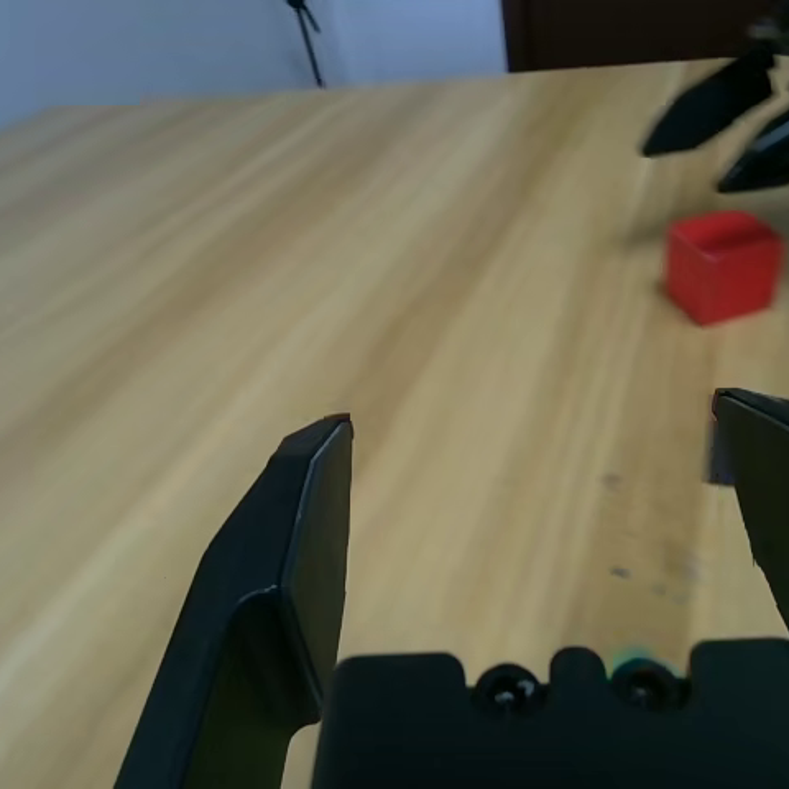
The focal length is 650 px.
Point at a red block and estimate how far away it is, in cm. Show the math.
Location: (724, 255)
Edges: (711, 215), (737, 317)
Apparent span = √((737 − 711)² + (317 − 215)²) = 105 px
True span ≈ 5.2 cm
Distance = focal length × true span / apparent span = 650 × 5.2 / 105 = 32.2 cm
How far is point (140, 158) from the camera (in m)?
0.66
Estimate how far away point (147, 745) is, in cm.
6.0
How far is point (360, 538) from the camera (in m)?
0.24
